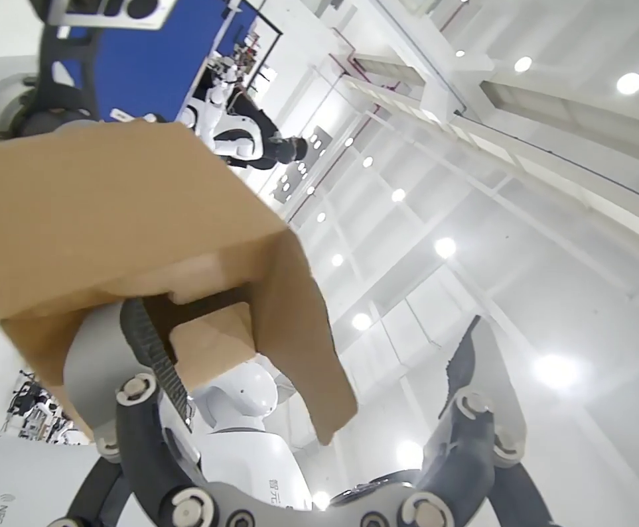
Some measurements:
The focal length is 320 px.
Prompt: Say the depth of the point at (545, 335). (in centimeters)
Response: Roughly 339.2 centimeters from the viewpoint.

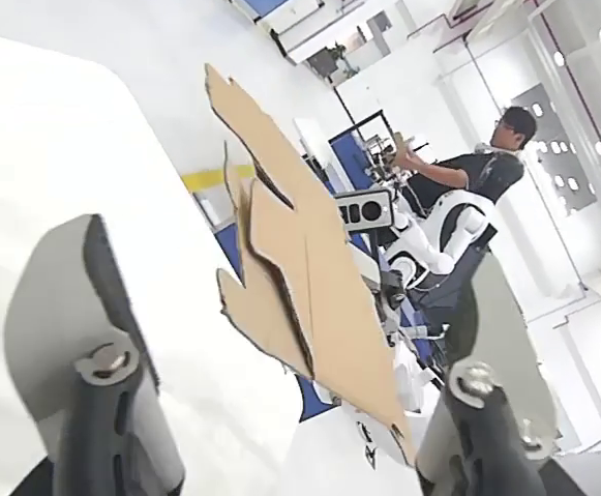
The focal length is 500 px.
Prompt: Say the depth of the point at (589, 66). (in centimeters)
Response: Roughly 681.0 centimeters from the viewpoint.

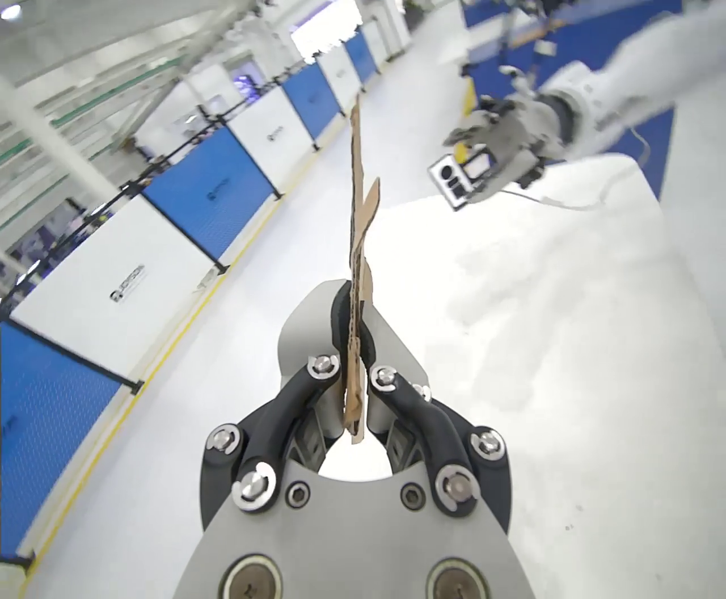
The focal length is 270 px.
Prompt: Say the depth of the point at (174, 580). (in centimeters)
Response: Roughly 106.3 centimeters from the viewpoint.

